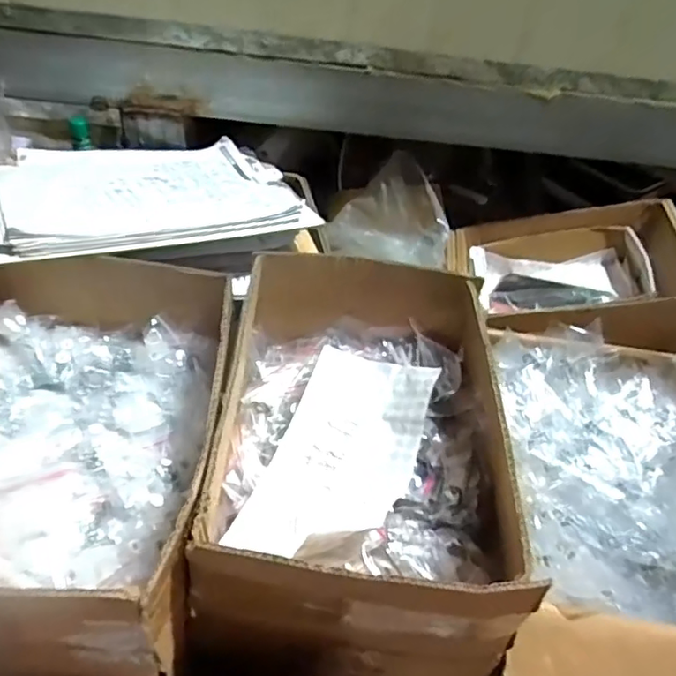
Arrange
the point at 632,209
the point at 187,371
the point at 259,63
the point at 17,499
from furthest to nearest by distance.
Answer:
1. the point at 632,209
2. the point at 259,63
3. the point at 187,371
4. the point at 17,499

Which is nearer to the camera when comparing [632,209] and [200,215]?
[200,215]

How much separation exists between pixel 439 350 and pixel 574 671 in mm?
296

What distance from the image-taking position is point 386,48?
2.294 ft

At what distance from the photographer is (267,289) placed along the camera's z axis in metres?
0.603

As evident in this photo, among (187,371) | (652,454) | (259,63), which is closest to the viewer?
(187,371)

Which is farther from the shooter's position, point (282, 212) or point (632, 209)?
point (632, 209)

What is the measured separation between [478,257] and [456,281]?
0.307 metres

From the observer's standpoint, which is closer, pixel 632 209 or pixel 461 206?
pixel 632 209

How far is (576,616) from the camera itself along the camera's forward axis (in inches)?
18.89

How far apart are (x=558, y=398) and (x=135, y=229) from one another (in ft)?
1.507

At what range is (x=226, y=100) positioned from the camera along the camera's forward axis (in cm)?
75.5

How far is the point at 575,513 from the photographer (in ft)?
1.930

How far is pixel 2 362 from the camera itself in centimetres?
53.9

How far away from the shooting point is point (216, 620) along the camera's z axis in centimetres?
44.0

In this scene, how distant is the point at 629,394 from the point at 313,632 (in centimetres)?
43.7

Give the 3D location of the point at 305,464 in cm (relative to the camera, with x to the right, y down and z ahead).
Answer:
(-2.8, 11.0, 50.9)

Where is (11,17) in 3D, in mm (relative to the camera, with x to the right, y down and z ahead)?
(-374, -367, 669)

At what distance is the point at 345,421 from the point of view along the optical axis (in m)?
0.534

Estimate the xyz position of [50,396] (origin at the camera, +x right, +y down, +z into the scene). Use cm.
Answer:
(-26.7, 5.5, 54.3)

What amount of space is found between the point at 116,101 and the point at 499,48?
46.8 cm

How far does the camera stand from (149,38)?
69.5cm

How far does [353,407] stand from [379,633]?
0.615 feet
